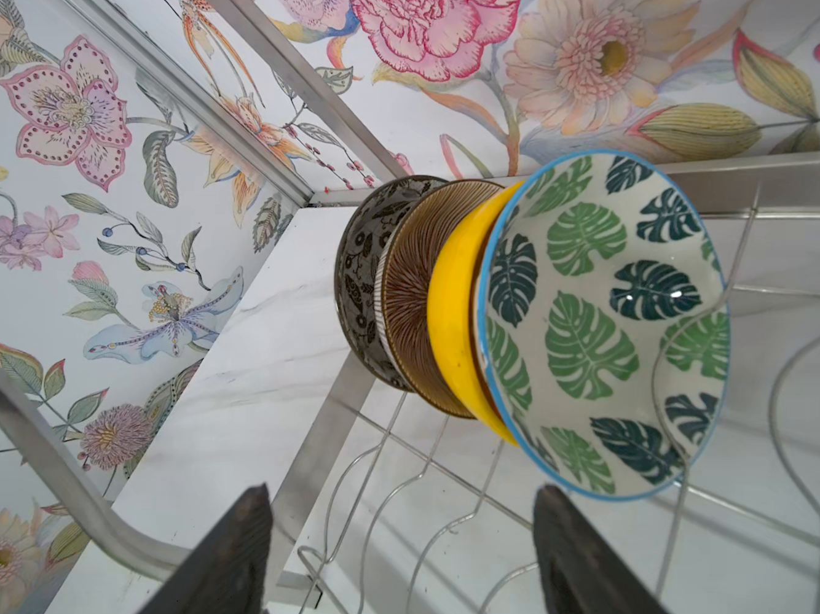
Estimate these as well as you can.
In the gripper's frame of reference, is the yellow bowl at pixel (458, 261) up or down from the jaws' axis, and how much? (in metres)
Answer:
up by 0.023 m
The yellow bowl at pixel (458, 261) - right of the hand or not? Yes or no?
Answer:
yes
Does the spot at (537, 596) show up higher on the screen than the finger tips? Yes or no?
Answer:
no
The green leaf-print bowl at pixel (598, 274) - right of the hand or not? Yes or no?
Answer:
yes
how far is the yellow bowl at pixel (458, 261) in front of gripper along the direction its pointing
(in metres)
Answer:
0.082 m
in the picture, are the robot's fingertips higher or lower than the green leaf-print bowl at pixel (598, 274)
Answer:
lower
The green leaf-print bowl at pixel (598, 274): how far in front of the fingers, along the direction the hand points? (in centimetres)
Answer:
11.7 cm
